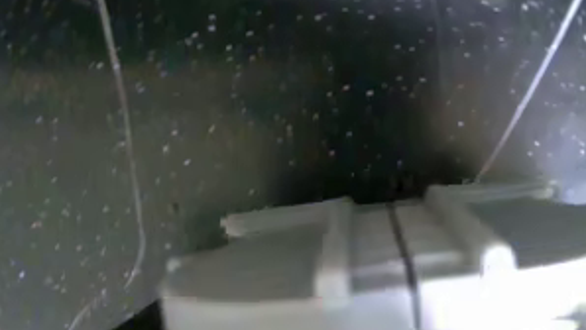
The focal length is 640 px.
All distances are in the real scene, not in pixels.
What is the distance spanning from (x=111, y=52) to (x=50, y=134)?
18mm

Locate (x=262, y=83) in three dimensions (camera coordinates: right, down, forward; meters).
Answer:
(-0.005, -0.014, 0.114)

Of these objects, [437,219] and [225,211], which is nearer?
[437,219]

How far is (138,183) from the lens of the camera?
0.385ft

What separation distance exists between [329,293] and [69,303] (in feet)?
0.231

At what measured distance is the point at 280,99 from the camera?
11.4 centimetres

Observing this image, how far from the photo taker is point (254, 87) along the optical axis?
4.49 inches

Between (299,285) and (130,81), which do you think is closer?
(299,285)

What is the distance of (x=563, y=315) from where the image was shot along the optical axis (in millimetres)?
64

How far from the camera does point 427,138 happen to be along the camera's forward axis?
112mm

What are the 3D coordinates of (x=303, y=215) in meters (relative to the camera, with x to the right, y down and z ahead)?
(0.002, 0.008, 0.107)

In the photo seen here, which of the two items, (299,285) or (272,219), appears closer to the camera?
(299,285)

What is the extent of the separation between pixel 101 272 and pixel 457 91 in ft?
0.234

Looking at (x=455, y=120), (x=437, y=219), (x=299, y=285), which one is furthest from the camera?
(x=455, y=120)

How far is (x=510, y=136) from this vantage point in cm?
11.1

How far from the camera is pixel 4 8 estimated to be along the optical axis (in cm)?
11.6

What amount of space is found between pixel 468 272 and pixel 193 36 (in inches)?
2.73

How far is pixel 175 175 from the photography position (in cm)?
11.7

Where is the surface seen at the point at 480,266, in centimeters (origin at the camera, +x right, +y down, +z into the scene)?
(2.0, 1.1, 6.5)

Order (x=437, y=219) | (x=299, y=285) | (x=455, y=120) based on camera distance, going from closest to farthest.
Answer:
(x=299, y=285), (x=437, y=219), (x=455, y=120)

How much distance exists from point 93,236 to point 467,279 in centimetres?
7.6

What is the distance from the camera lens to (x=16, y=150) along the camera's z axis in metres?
0.118
